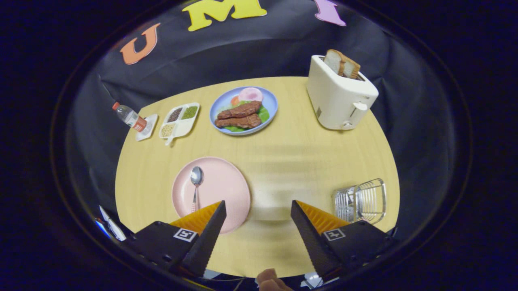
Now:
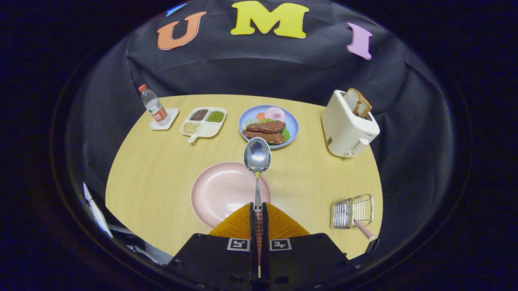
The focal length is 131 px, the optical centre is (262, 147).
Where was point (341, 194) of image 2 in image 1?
[344, 176]
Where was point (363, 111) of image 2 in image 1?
[351, 72]
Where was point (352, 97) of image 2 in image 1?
[333, 58]
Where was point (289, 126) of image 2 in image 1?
[267, 105]
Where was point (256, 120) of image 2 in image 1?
[228, 106]
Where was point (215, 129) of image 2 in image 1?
[189, 126]
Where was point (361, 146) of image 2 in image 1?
[359, 113]
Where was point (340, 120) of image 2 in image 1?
[326, 86]
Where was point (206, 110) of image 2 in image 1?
[181, 109]
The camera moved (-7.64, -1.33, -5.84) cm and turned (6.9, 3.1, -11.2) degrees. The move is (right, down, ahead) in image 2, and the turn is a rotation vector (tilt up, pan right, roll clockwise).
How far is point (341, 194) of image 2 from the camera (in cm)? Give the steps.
Same point in image 1: (344, 176)
Lens distortion: too large to triangulate
Depth by eye ≈ 31.5 cm
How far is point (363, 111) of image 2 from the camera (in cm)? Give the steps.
Same point in image 1: (351, 72)
Lens distortion: too large to triangulate
Depth by eye ≈ 30.5 cm
